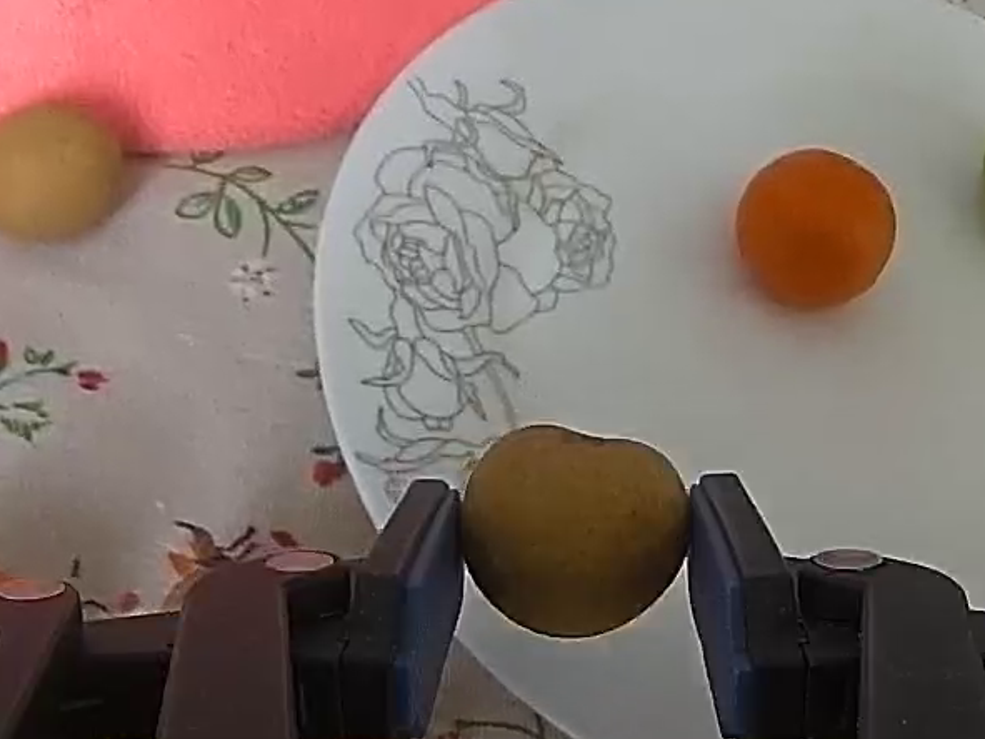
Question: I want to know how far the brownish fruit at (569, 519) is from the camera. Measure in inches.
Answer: about 5 inches

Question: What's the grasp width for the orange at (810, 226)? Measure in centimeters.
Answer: about 3 centimeters

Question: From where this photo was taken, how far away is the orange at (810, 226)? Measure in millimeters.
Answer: about 235 millimeters

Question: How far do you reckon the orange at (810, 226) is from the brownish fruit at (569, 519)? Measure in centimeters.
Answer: about 11 centimeters

